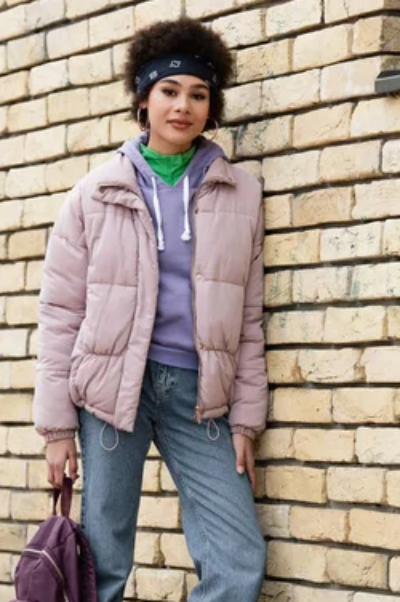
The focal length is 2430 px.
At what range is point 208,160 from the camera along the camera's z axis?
7482mm

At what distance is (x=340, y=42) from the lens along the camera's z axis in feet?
23.8

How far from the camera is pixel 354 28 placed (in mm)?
7199

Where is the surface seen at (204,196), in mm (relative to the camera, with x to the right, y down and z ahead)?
(12, -317, 7351)

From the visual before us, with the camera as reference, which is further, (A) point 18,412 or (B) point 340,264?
(A) point 18,412

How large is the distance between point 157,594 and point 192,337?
1.28 metres

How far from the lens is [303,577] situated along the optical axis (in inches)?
290

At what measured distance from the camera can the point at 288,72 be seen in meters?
7.53

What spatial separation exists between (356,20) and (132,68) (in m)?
0.78

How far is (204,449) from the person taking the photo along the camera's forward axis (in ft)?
24.3

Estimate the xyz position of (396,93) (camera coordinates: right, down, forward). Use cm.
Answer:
(56, -59, 698)

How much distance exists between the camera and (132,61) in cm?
757

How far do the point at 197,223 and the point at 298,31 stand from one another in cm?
70

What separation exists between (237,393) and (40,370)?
2.00 ft

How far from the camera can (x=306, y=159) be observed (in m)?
7.41

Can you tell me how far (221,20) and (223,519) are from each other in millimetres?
1693

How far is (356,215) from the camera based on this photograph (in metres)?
7.15

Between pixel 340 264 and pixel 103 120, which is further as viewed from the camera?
pixel 103 120

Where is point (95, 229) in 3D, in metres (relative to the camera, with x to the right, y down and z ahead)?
(-0.32, -0.22, 7.36)

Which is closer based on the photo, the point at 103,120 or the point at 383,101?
the point at 383,101

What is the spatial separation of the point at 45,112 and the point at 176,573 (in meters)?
1.98
